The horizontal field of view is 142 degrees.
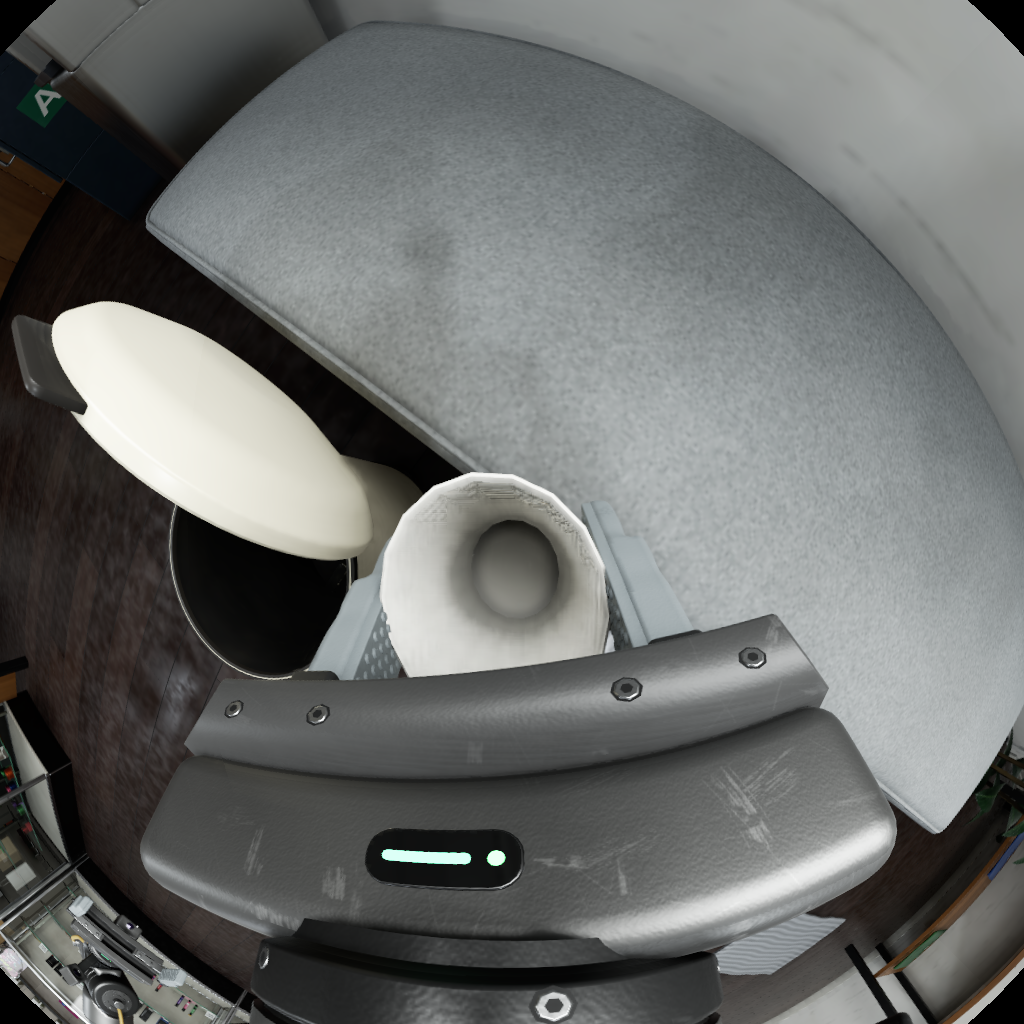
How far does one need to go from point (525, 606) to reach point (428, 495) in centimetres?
10.3

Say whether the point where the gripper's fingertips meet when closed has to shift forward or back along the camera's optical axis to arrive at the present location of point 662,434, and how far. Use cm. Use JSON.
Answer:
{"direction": "forward", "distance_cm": 7.3}

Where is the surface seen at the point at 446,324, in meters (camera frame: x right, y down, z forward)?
(-0.040, -0.114, 0.232)

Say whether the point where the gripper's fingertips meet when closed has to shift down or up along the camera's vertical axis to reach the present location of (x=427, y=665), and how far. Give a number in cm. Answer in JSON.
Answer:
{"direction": "down", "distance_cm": 3.6}

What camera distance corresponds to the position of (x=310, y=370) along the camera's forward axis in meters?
0.683

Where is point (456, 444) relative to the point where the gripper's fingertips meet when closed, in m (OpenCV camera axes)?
(-0.030, -0.052, 0.096)

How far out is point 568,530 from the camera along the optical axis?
12.4 cm

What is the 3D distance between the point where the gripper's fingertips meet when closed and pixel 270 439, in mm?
112

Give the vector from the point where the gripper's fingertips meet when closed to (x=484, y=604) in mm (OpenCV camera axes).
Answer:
(-9, 33, 41)

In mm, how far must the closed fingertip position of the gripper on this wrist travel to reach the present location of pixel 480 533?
42

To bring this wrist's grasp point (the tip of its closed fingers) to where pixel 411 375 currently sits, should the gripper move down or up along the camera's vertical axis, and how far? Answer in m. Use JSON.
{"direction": "up", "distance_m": 0.095}

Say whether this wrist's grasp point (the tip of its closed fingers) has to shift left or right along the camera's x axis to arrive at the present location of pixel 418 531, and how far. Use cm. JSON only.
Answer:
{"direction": "left", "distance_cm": 2.4}

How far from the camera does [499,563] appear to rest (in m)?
0.196

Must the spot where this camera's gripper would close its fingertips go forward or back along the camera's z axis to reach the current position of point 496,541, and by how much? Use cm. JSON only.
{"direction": "forward", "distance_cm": 4.4}

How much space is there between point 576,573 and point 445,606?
0.051 m

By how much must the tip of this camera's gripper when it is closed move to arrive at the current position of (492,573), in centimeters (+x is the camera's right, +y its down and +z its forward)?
(-0.5, 1.9, 4.4)

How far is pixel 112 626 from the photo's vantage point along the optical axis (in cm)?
73.7

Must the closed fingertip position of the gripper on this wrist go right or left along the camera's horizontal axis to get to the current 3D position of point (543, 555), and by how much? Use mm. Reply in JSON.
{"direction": "right", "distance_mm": 19}

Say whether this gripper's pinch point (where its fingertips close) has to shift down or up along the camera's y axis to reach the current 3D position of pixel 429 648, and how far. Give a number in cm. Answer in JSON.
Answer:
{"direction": "down", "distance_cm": 3.3}

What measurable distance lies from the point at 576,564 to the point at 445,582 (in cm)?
5.2
